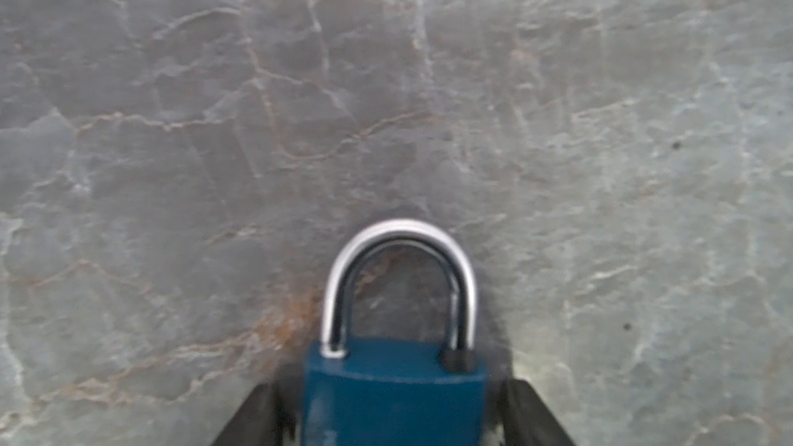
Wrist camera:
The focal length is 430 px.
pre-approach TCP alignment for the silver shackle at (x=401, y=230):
Right: 0.5 cm and up: 3.6 cm
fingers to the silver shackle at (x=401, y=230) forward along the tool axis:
1.4 cm
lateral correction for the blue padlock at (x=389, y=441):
Right: 0.2 cm
